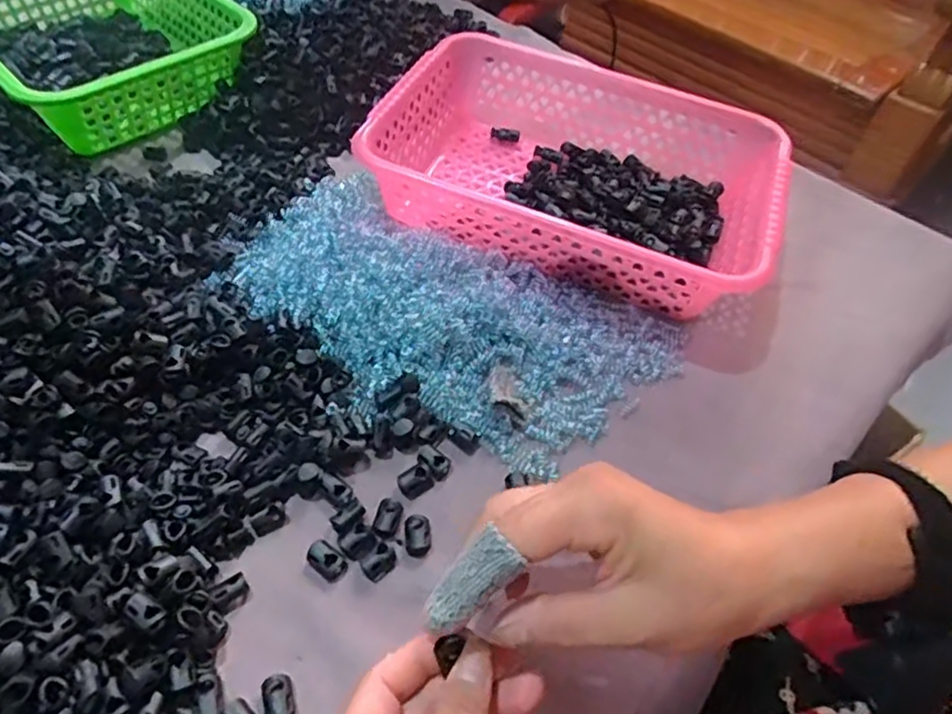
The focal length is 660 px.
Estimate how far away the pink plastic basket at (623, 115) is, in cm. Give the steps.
Endpoints: (373, 107), (781, 243)
Physical size ~ 35.1 cm
Size in the image = sqrt((781 - 373)**2 + (243 - 107)**2) = 430 px
Depth = focal length * physical size / size in the image = 660 * 35.1 / 430 = 53.9 cm
